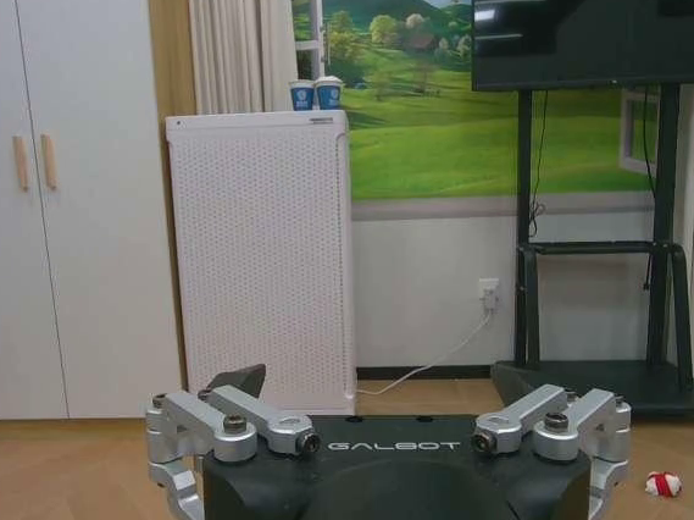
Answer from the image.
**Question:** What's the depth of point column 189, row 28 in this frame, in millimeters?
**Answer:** 1778 millimeters

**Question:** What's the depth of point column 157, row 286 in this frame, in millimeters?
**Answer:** 1564 millimeters

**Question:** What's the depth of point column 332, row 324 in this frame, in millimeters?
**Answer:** 1560 millimeters

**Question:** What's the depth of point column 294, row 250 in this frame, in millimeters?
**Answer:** 1530 millimeters

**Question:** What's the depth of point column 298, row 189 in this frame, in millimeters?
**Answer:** 1501 millimeters

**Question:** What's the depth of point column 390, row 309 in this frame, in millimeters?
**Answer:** 2046 millimeters

